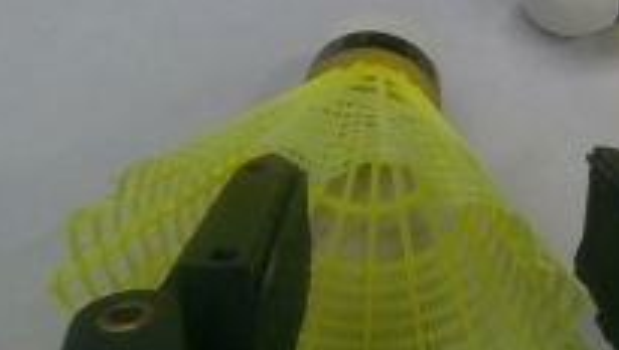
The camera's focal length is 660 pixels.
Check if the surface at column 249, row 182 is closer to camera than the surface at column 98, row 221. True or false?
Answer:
true
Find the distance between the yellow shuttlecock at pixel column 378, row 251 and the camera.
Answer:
4.1 inches
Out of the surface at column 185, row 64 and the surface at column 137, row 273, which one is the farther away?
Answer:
the surface at column 185, row 64
